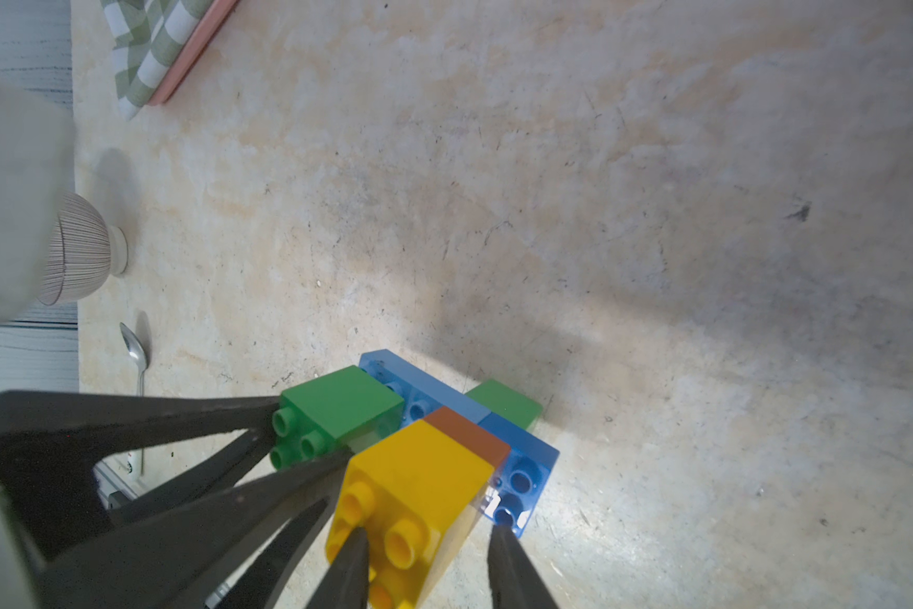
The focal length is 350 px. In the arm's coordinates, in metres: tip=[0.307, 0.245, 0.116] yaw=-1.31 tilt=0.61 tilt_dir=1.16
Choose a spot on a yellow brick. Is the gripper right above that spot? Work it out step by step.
Yellow brick: at (417, 467)
Going straight down, the gripper lands at: (437, 533)
Offset right in the image: about -0.005 m
Offset up in the image: about 0.017 m
Image right, in the arm's axes = (cos(yaw), sin(yaw)) = (cos(-1.31), sin(-1.31)) = (0.258, -0.966)
Image up, in the arm's axes = (-sin(yaw), cos(yaw)) = (0.966, 0.258)
Move = offset right * image right + offset up * image up = -0.005 * (0.258, -0.966) + 0.017 * (0.966, 0.258) = (0.015, 0.009) m
New position = tip + move = (0.307, 0.245) + (0.015, 0.009) = (0.322, 0.254) m
Length of the move = sqrt(0.015^2 + 0.009^2) = 0.017 m
Lined up (within 0.02 m)? 0.017 < 0.02, so yes
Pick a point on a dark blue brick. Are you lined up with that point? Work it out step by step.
Dark blue brick: at (526, 451)
Going straight down, the gripper lands at: (437, 533)
Offset right in the image: about 0.012 m
Offset up in the image: about 0.008 m
Image right, in the arm's axes = (cos(yaw), sin(yaw)) = (cos(-1.31), sin(-1.31)) = (0.258, -0.966)
Image up, in the arm's axes = (-sin(yaw), cos(yaw)) = (0.966, 0.258)
Move = offset right * image right + offset up * image up = 0.012 * (0.258, -0.966) + 0.008 * (0.966, 0.258) = (0.011, -0.010) m
New position = tip + move = (0.307, 0.245) + (0.011, -0.010) = (0.318, 0.235) m
Length of the move = sqrt(0.011^2 + (-0.010)^2) = 0.015 m
Lined up (within 0.02 m)? 0.015 < 0.02, so yes
